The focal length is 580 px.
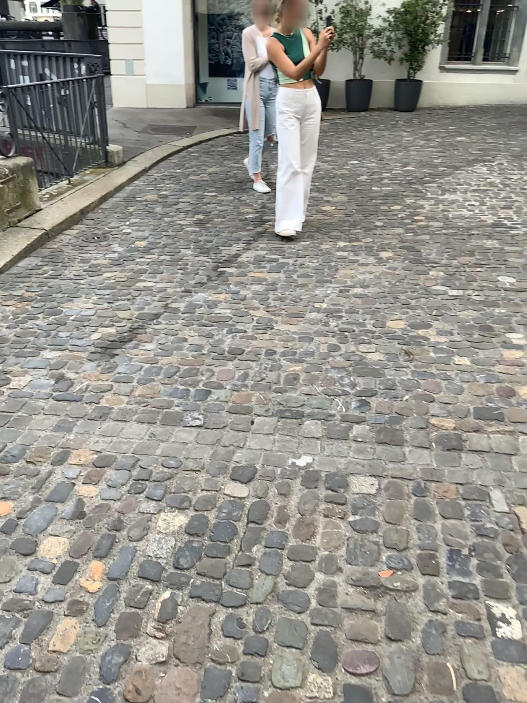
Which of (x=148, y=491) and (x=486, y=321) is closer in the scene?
(x=148, y=491)

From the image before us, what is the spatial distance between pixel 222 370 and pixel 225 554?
3.86 ft

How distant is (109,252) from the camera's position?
4.55 m

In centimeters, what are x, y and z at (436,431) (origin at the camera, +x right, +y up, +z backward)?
(73, -37, -245)

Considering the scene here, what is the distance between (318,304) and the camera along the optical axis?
3590 millimetres

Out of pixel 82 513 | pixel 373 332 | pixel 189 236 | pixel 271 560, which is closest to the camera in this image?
pixel 271 560

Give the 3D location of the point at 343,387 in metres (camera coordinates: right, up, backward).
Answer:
(0.38, -0.20, -2.76)

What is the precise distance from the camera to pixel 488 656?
1.55m

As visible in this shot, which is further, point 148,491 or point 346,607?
point 148,491

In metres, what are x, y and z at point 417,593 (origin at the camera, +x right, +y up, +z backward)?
(0.46, -0.74, -1.73)

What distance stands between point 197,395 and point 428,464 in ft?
3.54

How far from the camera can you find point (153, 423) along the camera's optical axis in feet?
8.38

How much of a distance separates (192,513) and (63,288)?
241 cm

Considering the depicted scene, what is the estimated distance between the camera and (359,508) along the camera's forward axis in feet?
6.77

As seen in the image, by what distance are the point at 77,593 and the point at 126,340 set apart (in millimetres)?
1694

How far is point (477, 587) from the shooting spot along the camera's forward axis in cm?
174

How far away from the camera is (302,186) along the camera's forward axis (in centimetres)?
471

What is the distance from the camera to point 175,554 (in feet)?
6.19

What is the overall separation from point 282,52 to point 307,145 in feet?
2.40

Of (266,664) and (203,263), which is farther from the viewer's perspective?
(203,263)

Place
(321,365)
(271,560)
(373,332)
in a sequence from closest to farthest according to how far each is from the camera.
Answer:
(271,560) → (321,365) → (373,332)

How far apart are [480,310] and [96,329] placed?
2249 millimetres

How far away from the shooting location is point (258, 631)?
1625mm
